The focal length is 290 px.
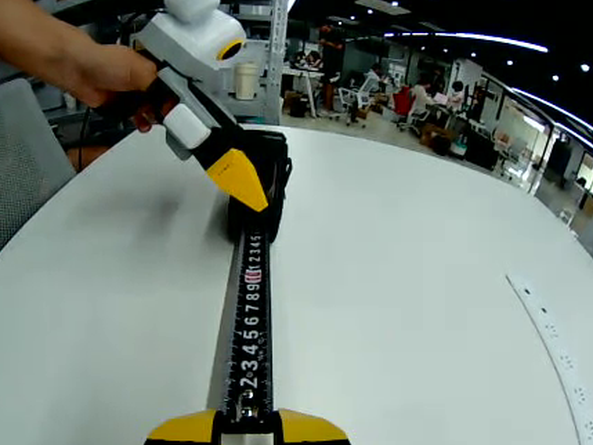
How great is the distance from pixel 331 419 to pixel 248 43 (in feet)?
4.16

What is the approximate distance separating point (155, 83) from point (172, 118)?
1.62 inches

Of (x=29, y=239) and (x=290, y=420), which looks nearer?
(x=290, y=420)

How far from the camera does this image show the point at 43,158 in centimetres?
28.9

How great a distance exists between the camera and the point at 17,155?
9.50 inches

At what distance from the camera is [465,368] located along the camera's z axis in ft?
0.58

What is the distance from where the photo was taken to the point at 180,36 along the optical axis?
18.6 centimetres

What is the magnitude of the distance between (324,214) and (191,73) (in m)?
0.20

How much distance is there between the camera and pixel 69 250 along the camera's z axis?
0.21 m

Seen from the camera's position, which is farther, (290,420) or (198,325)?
(198,325)

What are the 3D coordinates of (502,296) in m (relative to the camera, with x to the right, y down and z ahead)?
(0.233, 0.067, 0.259)

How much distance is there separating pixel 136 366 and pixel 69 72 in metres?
0.25

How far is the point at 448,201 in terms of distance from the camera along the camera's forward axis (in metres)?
0.44

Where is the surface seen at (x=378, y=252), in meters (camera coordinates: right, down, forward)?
(0.080, 0.027, 0.278)

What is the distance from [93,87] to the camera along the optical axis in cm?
19.3

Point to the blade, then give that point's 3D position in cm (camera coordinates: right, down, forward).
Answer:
[249, 333], at (-2.4, 5.7, 14.1)

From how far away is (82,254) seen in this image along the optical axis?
0.677 feet

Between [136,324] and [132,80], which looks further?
[132,80]
